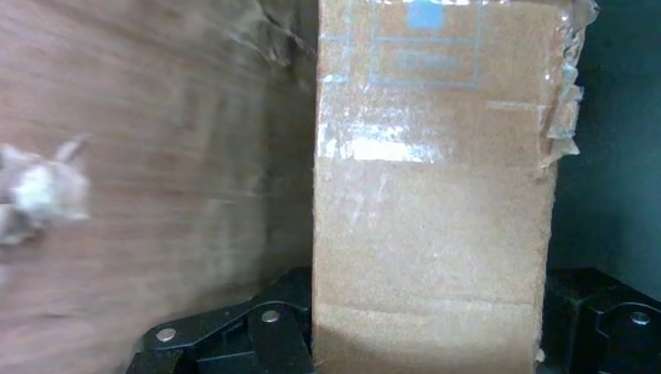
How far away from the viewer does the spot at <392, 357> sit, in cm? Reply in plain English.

The spot at <392, 357> sits 11.9 centimetres from the camera.

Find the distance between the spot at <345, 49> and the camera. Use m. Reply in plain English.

The camera is separated from the spot at <345, 49> by 0.116 metres.

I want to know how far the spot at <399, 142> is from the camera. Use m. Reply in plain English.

In this image, the depth of the spot at <399, 142> is roughly 0.115 metres.

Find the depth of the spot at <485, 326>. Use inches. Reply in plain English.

Relative to the camera, the spot at <485, 326> sits at a depth of 4.5 inches.

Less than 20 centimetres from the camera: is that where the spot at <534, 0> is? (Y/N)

Y

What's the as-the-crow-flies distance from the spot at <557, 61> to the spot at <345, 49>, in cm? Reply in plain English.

From the spot at <557, 61> to the spot at <345, 49> it is 4.4 centimetres.

